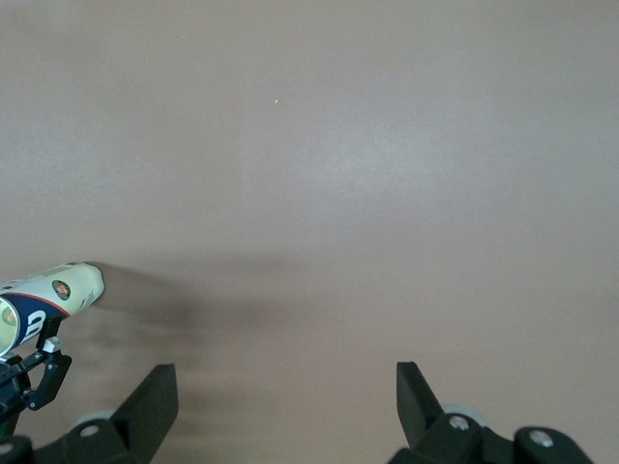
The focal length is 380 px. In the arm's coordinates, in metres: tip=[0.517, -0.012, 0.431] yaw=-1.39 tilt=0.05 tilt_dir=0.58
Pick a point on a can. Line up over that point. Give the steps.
Can: pixel (63, 290)
Where the gripper would land: (307, 251)
Error right in the image: about -0.304 m
Error up in the image: about -0.031 m
Image right, in the arm's axes = (cos(yaw), sin(yaw)) = (cos(-1.39), sin(-1.39)) = (0.180, -0.984)
Image up, in the arm's axes = (-sin(yaw), cos(yaw)) = (0.984, 0.180)
Move = error right * image right + error up * image up = -0.304 * (0.180, -0.984) + (-0.031) * (0.984, 0.180) = (-0.085, 0.294) m
Goal = tip + move = (0.517, -0.012) + (-0.085, 0.294) = (0.432, 0.282) m
Length of the move = sqrt((-0.085)^2 + 0.294^2) = 0.306 m
Lined up to begin with (within 0.02 m)? 0.306 >= 0.02, so no
